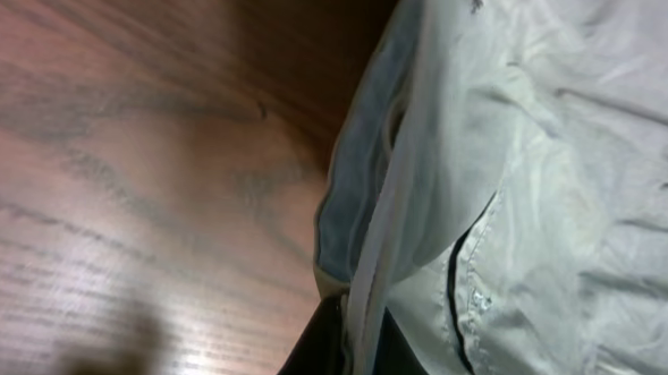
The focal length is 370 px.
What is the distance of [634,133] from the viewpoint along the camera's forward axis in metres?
0.272

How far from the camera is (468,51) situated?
236mm

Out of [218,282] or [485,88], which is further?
[485,88]

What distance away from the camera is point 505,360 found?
9.29 inches

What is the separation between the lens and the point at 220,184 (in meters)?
0.185

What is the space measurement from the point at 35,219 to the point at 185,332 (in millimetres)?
84

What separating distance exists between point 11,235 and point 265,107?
122 millimetres

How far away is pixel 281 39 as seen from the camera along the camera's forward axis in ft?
0.616

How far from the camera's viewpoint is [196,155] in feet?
0.590

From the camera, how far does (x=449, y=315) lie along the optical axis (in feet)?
0.755

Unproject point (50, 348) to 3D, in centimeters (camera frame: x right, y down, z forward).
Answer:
(-12.7, 7.2, 16.7)

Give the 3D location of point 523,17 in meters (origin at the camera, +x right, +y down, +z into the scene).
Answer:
(0.127, -0.114, 0.241)

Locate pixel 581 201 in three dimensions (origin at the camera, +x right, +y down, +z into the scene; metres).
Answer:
(0.185, 0.010, 0.269)

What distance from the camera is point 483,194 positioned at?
0.248 m

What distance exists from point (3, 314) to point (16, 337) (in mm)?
11

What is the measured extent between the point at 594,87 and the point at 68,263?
34.0cm

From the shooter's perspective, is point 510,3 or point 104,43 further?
point 510,3

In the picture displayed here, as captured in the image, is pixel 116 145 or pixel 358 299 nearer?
pixel 358 299

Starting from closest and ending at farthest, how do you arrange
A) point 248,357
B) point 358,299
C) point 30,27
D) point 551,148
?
point 358,299 < point 30,27 < point 248,357 < point 551,148

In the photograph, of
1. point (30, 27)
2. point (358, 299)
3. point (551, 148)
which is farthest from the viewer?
point (551, 148)

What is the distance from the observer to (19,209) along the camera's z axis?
157 mm

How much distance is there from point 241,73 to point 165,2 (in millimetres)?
44

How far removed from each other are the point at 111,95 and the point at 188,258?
83mm
